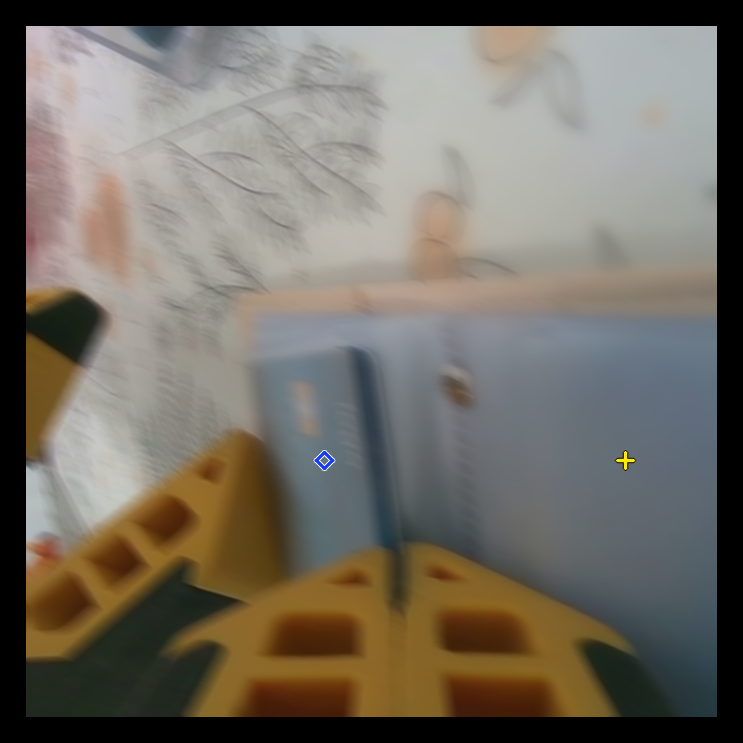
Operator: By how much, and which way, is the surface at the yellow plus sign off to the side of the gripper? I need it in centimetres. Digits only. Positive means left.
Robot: -2.9
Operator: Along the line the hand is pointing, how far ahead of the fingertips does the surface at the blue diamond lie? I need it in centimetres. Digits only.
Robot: 2.7
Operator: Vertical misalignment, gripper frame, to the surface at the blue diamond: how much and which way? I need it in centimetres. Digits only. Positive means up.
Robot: 0.4
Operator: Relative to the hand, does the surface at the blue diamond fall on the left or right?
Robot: left
